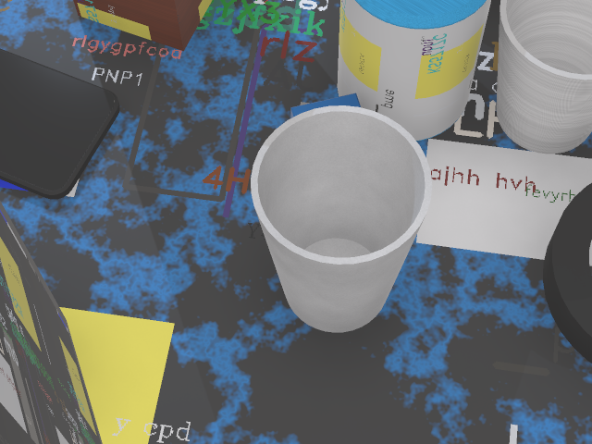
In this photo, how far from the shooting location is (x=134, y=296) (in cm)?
55.1

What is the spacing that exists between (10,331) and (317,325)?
285mm

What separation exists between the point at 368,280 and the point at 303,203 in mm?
72

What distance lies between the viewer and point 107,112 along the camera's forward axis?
59.2 centimetres

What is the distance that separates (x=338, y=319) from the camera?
1.699 ft

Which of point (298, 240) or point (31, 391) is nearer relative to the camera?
point (31, 391)

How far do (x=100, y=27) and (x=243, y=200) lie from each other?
145 millimetres

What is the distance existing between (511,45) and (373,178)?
0.093 m

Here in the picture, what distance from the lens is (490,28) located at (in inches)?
24.60

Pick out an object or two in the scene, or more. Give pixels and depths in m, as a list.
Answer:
- cup (339, 210): 0.538 m

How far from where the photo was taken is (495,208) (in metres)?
0.571

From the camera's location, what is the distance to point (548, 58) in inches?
23.49

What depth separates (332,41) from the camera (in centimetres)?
62.2

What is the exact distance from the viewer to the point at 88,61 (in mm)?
618

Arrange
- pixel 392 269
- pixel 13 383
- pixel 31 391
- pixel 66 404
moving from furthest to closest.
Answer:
pixel 392 269, pixel 66 404, pixel 31 391, pixel 13 383

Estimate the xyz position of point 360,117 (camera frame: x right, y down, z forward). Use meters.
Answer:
(0.028, -0.046, 0.474)

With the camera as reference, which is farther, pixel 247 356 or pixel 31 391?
pixel 247 356

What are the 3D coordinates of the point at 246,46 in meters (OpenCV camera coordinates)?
(-0.029, -0.102, 0.621)
